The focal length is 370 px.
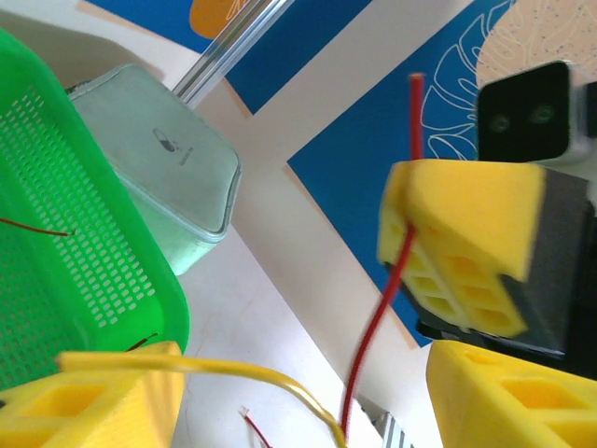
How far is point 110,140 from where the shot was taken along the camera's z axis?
39.3cm

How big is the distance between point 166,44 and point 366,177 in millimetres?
402

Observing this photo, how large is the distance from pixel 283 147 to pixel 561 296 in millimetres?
612

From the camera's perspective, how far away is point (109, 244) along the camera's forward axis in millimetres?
337

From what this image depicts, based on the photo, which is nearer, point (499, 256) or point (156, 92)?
point (499, 256)

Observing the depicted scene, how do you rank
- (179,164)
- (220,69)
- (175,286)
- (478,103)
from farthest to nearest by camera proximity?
(220,69) > (179,164) > (175,286) > (478,103)

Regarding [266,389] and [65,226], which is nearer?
[65,226]

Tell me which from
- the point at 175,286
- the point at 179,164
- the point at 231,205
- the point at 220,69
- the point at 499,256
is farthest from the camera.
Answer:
the point at 220,69

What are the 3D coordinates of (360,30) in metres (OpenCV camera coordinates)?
(0.103, -0.323, 0.611)

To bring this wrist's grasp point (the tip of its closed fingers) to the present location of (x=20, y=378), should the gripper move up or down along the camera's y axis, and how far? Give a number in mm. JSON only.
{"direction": "down", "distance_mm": 84}

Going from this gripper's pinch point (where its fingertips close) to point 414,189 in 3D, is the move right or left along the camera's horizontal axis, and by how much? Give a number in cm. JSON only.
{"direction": "right", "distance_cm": 3.1}

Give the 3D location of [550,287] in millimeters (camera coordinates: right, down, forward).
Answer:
(72, 18, 103)

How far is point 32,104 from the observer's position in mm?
358

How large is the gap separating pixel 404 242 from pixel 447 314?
0.041 metres

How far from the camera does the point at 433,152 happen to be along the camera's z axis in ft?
1.972

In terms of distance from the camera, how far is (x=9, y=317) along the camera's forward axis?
297 mm

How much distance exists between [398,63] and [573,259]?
56.5 centimetres

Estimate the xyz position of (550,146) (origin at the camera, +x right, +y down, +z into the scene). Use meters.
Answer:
(0.108, -0.033, 0.156)

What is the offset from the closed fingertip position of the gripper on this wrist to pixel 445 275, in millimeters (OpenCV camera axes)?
(44, -19, 20)

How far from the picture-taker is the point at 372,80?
616 millimetres

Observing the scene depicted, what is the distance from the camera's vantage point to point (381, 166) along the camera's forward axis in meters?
0.632

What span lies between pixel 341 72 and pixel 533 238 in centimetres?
59.6

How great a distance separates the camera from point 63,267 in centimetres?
34.6

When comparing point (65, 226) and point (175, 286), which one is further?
point (65, 226)

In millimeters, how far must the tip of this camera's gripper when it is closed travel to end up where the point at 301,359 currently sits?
517

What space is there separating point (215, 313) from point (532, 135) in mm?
426

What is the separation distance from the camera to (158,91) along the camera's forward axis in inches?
21.08
